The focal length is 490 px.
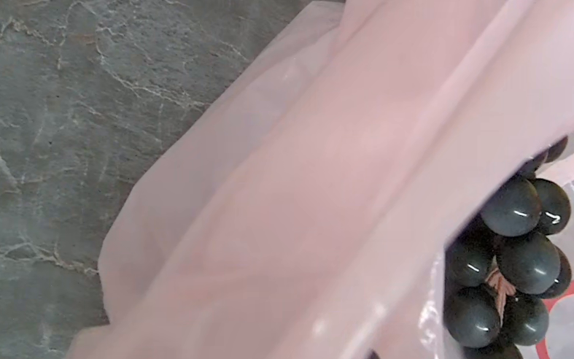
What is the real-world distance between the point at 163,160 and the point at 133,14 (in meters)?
0.048

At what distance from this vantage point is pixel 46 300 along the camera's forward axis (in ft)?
0.494

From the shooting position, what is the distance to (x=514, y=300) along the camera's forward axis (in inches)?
7.23

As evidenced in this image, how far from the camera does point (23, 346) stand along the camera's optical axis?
0.486 feet

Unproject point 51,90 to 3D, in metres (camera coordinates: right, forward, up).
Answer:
(-0.076, 0.153, 0.027)

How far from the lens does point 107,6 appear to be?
0.523 feet

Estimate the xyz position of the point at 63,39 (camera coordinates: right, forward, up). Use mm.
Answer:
(-74, 155, 43)

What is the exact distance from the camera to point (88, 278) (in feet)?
0.506

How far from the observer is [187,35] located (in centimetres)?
16.7

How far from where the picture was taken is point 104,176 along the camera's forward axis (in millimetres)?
157

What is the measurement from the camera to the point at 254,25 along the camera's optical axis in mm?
175

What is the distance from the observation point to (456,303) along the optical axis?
18.3cm

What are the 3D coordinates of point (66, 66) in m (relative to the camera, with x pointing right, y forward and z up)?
(-0.072, 0.155, 0.035)
